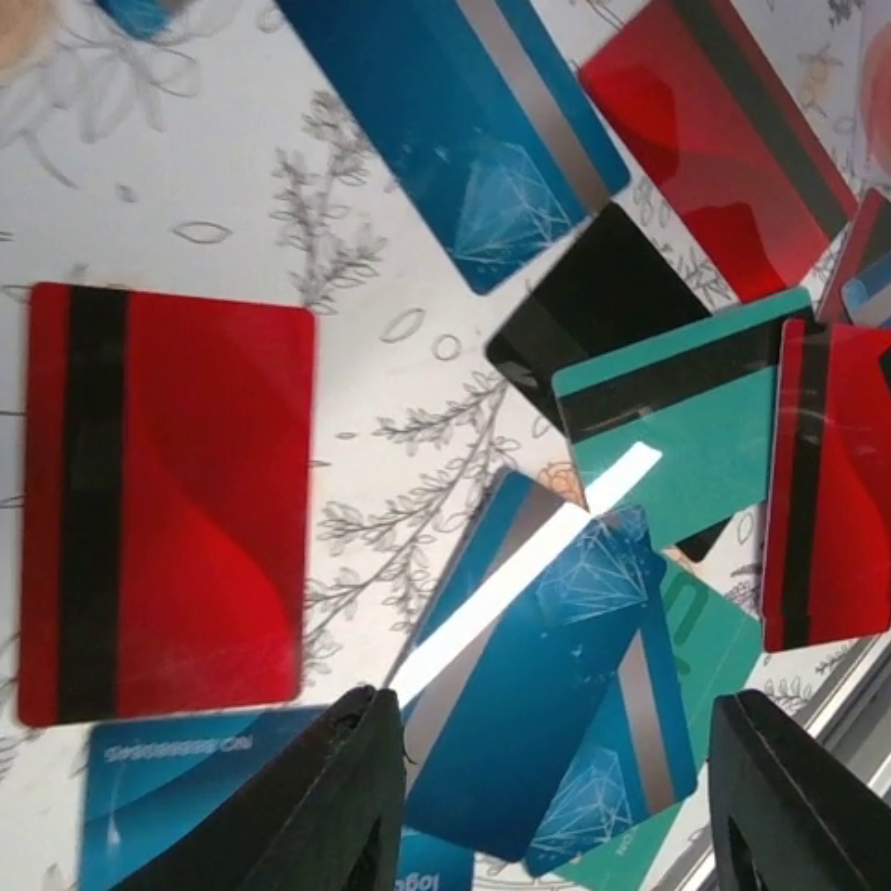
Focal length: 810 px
Sweeping a ruler's edge bottom-to-top across the picture, which object does it meet first, the red card at (167, 446) or the blue card at (446, 69)?
A) the blue card
B) the red card
-> B) the red card
Hand placement for shoving the red card at (167, 446) toward the gripper: left or right side of it, from the camera's view?
A) left
B) right
-> A) left
Which way could the red card at (167, 446) slide in the image and risk hitting the blue card at (446, 69), left or right?
A) right
B) left
-> A) right
